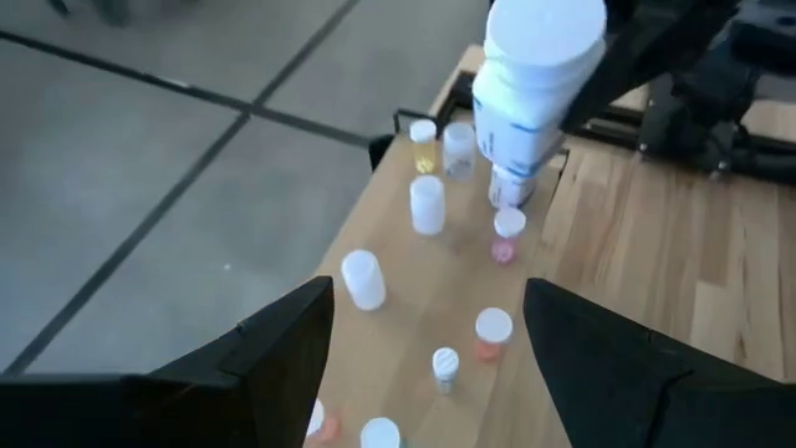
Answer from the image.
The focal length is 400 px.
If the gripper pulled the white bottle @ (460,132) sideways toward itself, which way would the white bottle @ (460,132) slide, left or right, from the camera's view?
left

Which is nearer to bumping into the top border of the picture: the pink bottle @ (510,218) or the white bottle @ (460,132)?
the white bottle

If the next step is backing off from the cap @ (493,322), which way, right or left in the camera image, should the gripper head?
left

